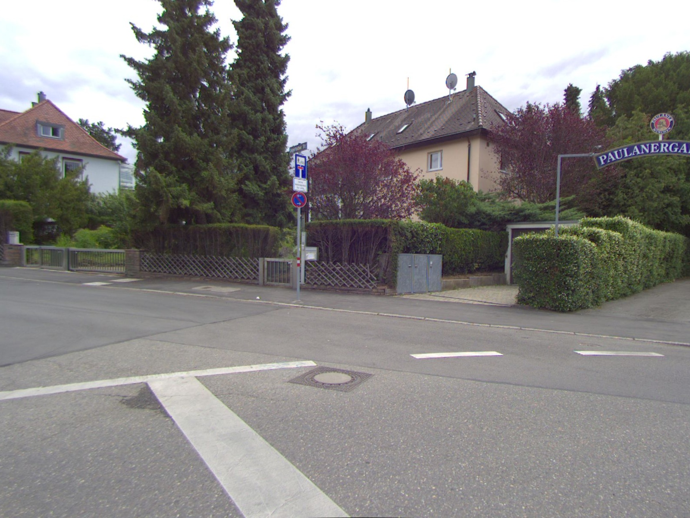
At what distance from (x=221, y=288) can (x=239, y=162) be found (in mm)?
5961

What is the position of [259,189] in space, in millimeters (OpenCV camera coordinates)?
(-3507, -2743, 17696)

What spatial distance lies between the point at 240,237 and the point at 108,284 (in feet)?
14.8

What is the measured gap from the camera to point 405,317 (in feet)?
32.5

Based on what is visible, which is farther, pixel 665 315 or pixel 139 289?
pixel 139 289

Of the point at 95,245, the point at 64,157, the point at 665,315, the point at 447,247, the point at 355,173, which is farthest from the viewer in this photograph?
the point at 64,157

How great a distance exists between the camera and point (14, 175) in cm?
2329

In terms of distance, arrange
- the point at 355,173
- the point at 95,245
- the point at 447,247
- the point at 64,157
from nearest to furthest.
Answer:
the point at 447,247 < the point at 355,173 < the point at 95,245 < the point at 64,157

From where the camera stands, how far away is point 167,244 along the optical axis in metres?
17.2

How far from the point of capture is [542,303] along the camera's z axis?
11.2 m

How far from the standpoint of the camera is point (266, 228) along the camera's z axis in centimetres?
1491

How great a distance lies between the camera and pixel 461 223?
16.9 m

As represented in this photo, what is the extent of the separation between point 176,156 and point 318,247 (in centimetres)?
638

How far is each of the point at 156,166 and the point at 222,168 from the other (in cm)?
347

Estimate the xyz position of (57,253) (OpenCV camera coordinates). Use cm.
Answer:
(-1273, -25, 1943)

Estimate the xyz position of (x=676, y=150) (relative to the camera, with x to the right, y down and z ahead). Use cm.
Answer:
(807, -255, 1000)

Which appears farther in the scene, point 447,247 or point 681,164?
point 681,164

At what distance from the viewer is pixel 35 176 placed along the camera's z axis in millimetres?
23407

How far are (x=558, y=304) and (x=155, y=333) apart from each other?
31.6ft

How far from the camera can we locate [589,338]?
792cm

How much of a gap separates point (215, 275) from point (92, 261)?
34.6 ft

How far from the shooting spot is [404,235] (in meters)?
13.8

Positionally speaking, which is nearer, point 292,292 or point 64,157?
point 292,292
